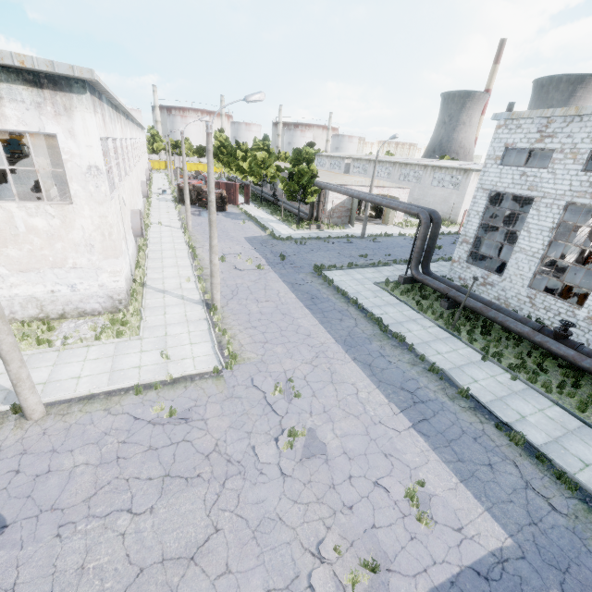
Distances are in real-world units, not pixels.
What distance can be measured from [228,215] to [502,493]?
36.8 m

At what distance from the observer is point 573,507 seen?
8156 millimetres

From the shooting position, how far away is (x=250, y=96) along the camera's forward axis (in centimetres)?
1256

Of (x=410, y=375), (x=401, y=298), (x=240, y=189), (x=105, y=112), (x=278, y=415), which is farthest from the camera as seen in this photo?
(x=240, y=189)

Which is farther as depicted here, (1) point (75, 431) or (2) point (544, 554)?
(1) point (75, 431)

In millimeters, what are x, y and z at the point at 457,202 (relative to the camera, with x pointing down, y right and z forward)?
(-14343, 24658, 45219)

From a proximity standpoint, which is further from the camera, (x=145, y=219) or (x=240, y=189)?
(x=240, y=189)

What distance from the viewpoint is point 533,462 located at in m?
9.26

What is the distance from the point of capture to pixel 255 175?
44.5 meters

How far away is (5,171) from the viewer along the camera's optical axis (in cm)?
4284

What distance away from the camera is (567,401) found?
11.9 metres

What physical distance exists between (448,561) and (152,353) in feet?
38.5

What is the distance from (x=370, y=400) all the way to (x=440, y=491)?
351 centimetres

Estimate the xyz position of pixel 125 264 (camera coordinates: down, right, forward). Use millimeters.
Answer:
(-1719, -9193, 15945)

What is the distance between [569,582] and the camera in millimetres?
6641

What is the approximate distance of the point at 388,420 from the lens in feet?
33.8

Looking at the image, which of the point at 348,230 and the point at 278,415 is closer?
the point at 278,415

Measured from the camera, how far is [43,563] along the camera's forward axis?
619cm

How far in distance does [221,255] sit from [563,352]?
20881 mm

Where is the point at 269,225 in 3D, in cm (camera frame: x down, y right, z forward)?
(-846, -315, 3541)

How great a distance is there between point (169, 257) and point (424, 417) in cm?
2029

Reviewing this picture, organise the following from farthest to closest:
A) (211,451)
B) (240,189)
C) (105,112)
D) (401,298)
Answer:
(240,189)
(401,298)
(105,112)
(211,451)

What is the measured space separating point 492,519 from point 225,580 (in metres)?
6.77
